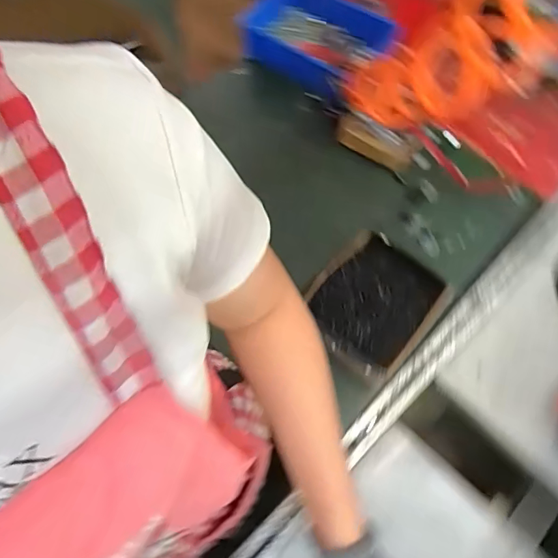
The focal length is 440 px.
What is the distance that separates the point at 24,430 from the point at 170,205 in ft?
0.419

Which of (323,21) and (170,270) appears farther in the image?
(323,21)

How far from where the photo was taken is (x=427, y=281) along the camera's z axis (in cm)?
73.3

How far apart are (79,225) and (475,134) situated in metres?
0.980

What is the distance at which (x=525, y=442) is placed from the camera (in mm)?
668

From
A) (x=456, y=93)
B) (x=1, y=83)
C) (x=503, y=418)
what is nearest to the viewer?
(x=1, y=83)

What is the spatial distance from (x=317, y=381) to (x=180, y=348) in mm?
186

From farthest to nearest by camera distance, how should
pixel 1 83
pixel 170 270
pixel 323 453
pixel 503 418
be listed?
1. pixel 503 418
2. pixel 323 453
3. pixel 170 270
4. pixel 1 83

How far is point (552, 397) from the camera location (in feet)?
2.251

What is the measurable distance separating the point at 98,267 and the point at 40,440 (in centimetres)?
9.4

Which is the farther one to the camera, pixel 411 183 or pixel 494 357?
pixel 411 183

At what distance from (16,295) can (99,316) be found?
3.6 cm

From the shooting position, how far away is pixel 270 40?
93.3 cm

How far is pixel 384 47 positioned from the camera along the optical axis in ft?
2.988

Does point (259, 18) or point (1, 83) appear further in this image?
point (259, 18)

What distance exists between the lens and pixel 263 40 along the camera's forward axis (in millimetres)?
939

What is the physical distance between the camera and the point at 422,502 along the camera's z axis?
630 millimetres

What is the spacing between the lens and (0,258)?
180 millimetres

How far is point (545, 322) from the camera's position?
76.4 cm

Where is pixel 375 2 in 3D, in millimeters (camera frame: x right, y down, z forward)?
(209, -599, 966)

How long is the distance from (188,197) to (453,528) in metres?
0.616

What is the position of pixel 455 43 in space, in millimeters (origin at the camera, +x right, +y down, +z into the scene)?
(369, -492, 928)

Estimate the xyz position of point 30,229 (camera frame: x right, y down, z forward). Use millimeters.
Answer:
(-101, -20, 181)
